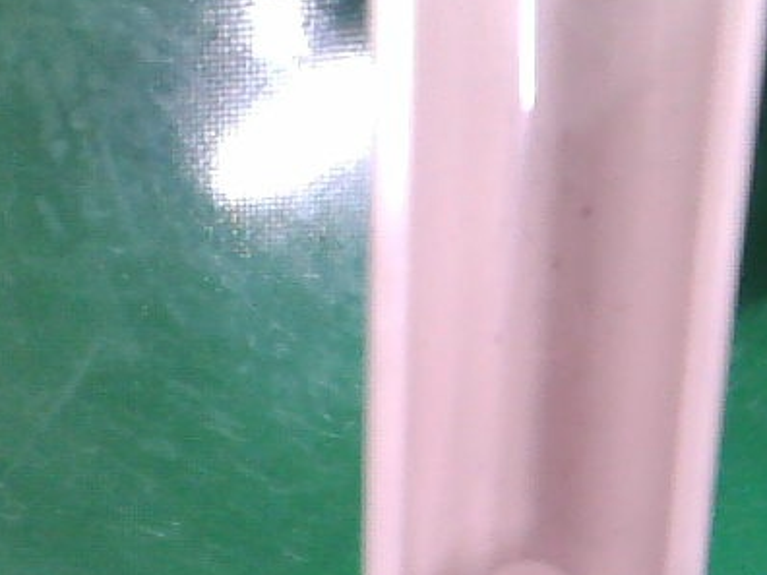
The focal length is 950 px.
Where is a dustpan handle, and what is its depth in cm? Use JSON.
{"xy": [551, 366], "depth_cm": 11.2}
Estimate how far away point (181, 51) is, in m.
0.153
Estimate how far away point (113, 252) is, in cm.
17.4
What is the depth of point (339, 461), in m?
0.194
